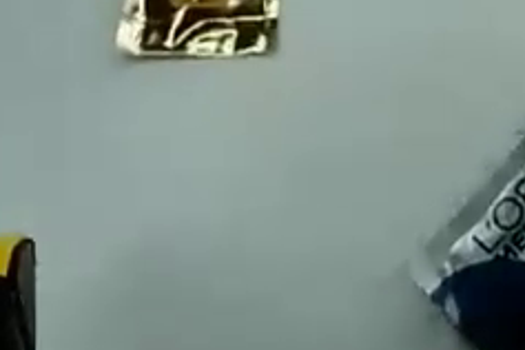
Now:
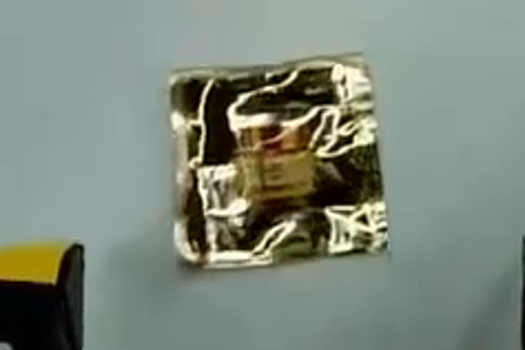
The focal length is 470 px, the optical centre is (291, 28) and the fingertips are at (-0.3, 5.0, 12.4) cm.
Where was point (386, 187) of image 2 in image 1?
[281, 7]
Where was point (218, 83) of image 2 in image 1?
out of view
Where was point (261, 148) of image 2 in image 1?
out of view
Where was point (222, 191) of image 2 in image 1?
[159, 3]
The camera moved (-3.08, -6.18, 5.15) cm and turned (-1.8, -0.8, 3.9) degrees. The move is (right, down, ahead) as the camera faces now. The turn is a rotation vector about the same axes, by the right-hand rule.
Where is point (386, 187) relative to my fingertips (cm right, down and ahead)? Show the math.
Match in image 1: (281, 7)
Lens distortion: small
Corrected for the turn = (281, 7) rotated by (1.8, 0.8, -3.9) degrees = (286, -7)
Shift in y = -7 − 187 = -194 px
Pixels from centre = -7 − 28 = -35 px
Depth = (focal length × move down − pixels from centre × move ahead) ÷ shift = (470 × (-6.18) − (-35) × 5.15) ÷ (-194) = (-2904.6 − (-180.25)) ÷ (-194) = -2724.35 ÷ (-194) = 14.0 cm
Right of the camera ≈ 3.0 cm
Down from the camera ≈ 5.0 cm
Offset = (right, down, depth) − fingertips = (3.0, 5.0, 14.0) − (-0.3, 5.0, 12.4) = (3.3, 0.0, 1.6) cm
Would the fingertips close on that exact spot? no
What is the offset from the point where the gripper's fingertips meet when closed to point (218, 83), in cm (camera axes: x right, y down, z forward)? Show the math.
Match in image 1: out of view, so can't triangulate
Depth ≈ 14.9 cm
Right of the camera = (x − centre x) × depth ÷ focal length = (218 − 291) × 14.9 ÷ 470 = -2.3 cm
Down from the camera = (y − centre y) × depth ÷ focal length = (83 − 28) × 14.9 ÷ 470 = 1.7 cm
Offset = (right, down, depth) − fingertips = (-2.3, 1.7, 14.9) − (-0.3, 5.0, 12.4) = (-2.0, -3.3, 2.5) cm
Would the fingertips close on that exact spot? no
